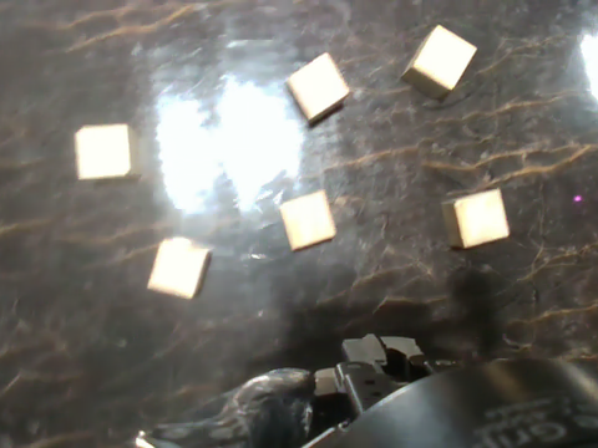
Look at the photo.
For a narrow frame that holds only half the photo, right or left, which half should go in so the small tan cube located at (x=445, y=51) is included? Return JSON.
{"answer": "right"}

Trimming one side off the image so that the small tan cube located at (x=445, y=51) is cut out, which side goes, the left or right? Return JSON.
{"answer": "right"}

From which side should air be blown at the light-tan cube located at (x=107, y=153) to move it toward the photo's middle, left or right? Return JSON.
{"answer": "left"}

